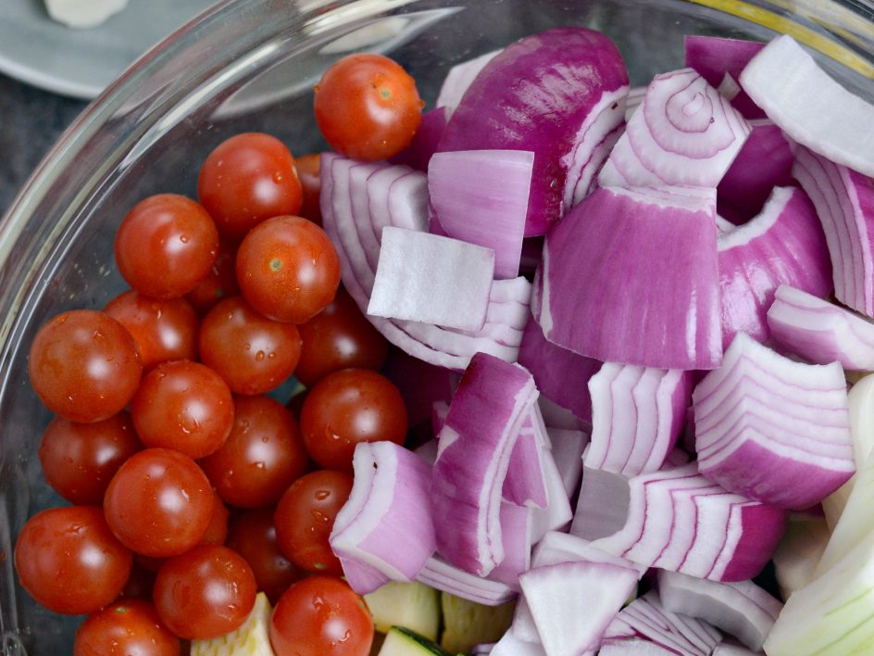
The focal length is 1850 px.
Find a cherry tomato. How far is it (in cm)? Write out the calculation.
Location: (70, 560)
Edges: (20, 535), (124, 585)
Apparent size = sqrt((124 - 20)^2 + (585 - 535)^2) = 115 px
True size: about 2.5 cm
Distance = focal length * true size / apparent size = 1850 * 2.5 / 115 = 40.2 cm
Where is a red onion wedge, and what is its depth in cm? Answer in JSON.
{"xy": [850, 121], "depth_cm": 41.2}
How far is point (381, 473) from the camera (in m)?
0.409
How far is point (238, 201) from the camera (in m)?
0.414
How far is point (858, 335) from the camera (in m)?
0.408
